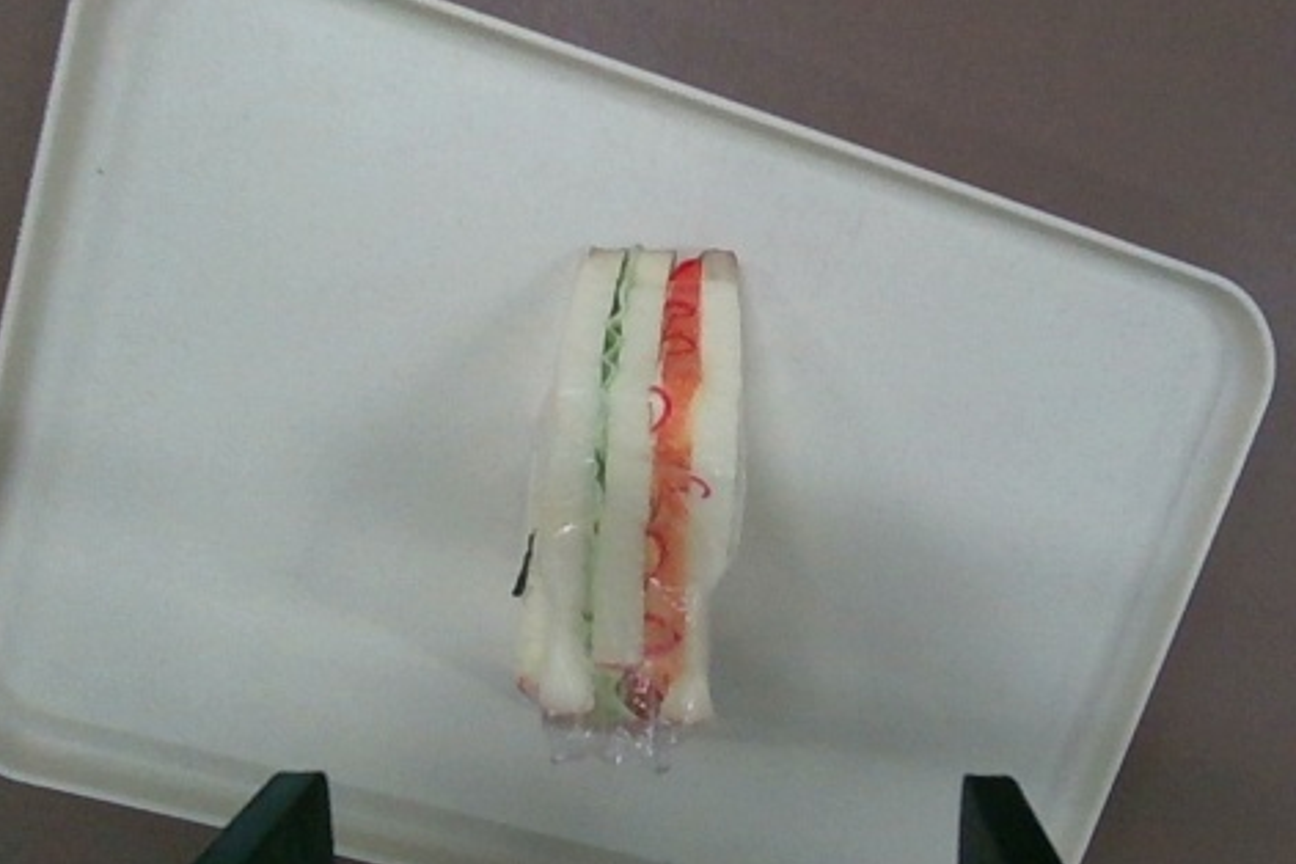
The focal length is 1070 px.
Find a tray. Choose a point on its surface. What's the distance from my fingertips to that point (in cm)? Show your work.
Where the fingertips would meet: pixel (654, 791), depth ≈ 16.3 cm
Tray: pixel (260, 326), depth ≈ 32.2 cm
Forward = object depth - fingertip depth = 32.2 - 16.3 = 15.9 cm
Right of the fingertips ≈ -13.1 cm
Down from the fingertips ≈ -9.0 cm
Straight-line distance = √(forward² + right² + down²) = √(15.9² + (-13.1)² + (-9.0)²) = 22.5 cm
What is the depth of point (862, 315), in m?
0.337
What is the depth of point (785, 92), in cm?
32.3
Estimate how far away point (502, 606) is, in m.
0.344
